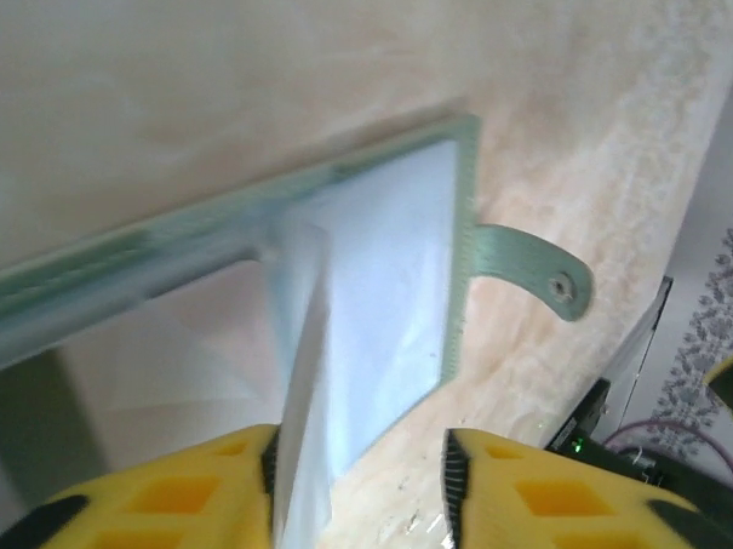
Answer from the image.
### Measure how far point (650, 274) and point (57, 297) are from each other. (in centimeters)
Around 52.4 cm

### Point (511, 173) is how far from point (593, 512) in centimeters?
Around 13.6 cm

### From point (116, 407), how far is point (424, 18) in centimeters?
Around 11.1 cm

